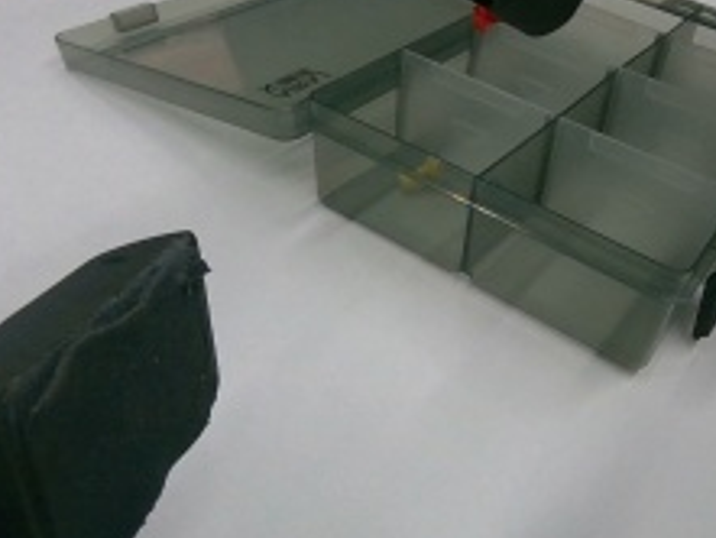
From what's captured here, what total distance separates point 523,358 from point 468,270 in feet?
0.112

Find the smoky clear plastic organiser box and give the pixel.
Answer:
(610, 186)

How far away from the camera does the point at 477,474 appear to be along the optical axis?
174mm

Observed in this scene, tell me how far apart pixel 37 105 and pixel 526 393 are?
223 mm

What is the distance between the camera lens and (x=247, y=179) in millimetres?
267

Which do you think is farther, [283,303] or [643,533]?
[283,303]

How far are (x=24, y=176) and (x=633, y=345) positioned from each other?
21.0cm

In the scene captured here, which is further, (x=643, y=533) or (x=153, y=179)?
(x=153, y=179)

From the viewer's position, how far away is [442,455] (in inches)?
7.02

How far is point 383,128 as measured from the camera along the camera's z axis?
10.58 inches

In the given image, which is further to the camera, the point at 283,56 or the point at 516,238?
the point at 283,56

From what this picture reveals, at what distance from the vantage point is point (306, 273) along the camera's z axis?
0.754ft

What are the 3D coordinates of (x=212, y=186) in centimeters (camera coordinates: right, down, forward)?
(-5.0, -2.9, 26.3)

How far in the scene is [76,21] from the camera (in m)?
0.357

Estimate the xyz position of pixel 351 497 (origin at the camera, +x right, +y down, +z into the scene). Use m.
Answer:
(-0.001, 0.055, 0.170)

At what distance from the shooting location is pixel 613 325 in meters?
0.193

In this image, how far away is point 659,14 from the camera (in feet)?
1.043

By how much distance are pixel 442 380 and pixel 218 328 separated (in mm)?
66
